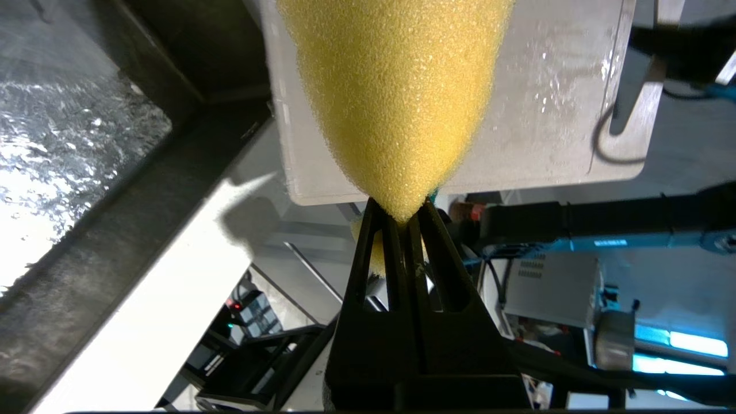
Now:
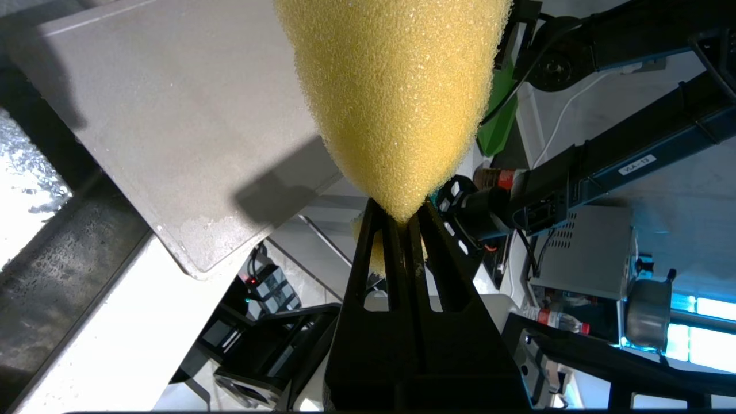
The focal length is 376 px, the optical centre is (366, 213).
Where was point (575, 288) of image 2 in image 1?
[546, 317]
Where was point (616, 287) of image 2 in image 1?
[583, 316]
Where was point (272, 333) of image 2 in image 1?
[254, 355]
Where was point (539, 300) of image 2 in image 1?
[514, 329]
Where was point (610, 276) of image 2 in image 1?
[578, 306]
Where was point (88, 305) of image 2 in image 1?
[101, 314]
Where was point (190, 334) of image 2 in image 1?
[187, 344]
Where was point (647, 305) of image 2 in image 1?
[613, 334]
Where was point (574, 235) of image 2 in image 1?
[545, 266]
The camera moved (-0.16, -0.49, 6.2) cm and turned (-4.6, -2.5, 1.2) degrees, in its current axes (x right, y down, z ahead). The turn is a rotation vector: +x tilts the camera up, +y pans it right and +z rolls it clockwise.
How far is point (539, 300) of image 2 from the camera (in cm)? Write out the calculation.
Match in image 1: (514, 329)
Lens distortion: small
Corrected for the turn = (514, 329) rotated by (4.6, 2.5, -1.2) degrees = (532, 295)
Shift in x = 532 − 539 = -7 px, too small to triangulate
Estimated depth ≈ 131.6 cm
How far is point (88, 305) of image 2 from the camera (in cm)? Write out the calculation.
Match in image 1: (101, 314)
Lens distortion: small
Corrected for the turn = (101, 314) rotated by (4.6, 2.5, -1.2) degrees = (131, 285)
Shift in x = 131 − 88 = 43 px
Pixels from centre = 131 − 366 = -235 px
Depth = (focal length × move right − pixels from centre × move ahead) / shift = (376 × (-0.16) − (-235) × 6.2) / 43 = (-60.16 − (-1457)) / 43 = 1396.84 / 43 = 32.5 cm
